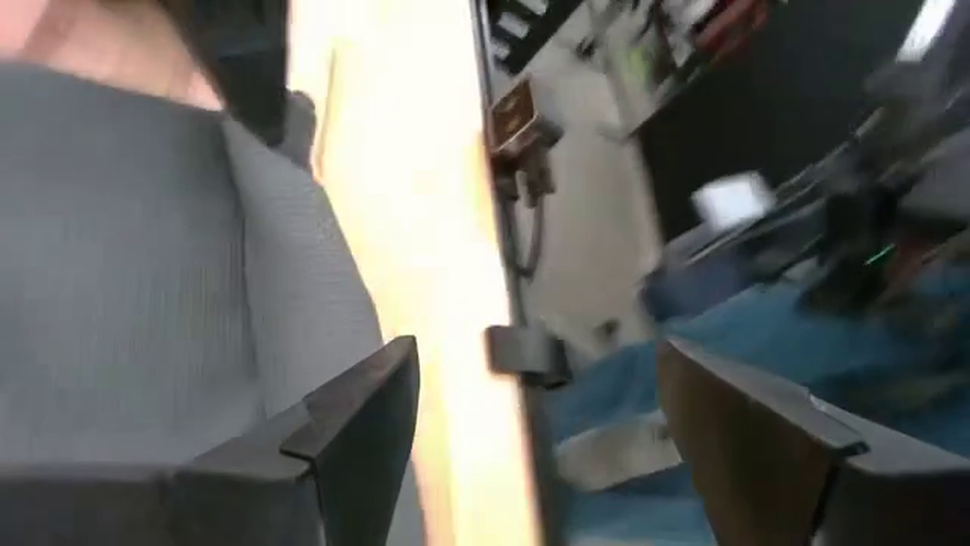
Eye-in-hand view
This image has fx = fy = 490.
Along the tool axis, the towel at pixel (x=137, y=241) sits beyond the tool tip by 9 cm.
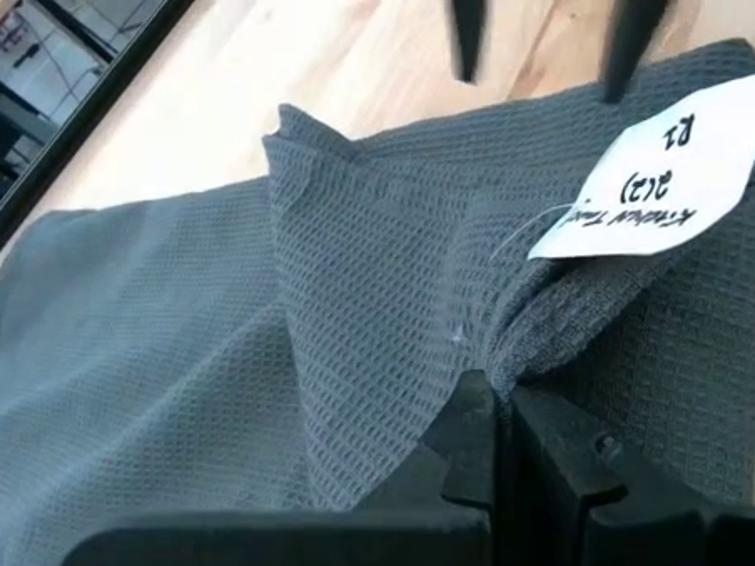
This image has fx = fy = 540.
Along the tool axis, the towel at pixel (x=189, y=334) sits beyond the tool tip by 14 cm.
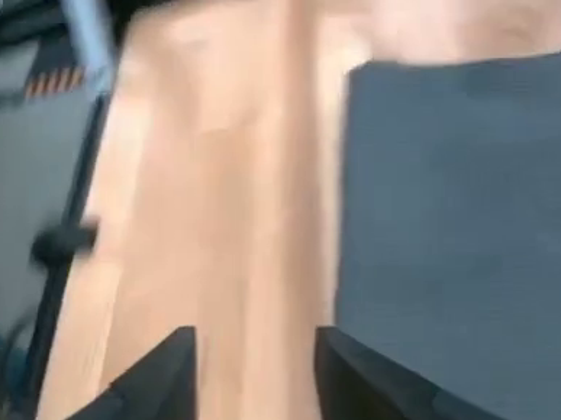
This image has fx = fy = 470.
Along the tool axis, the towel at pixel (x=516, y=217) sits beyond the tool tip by 14 cm.
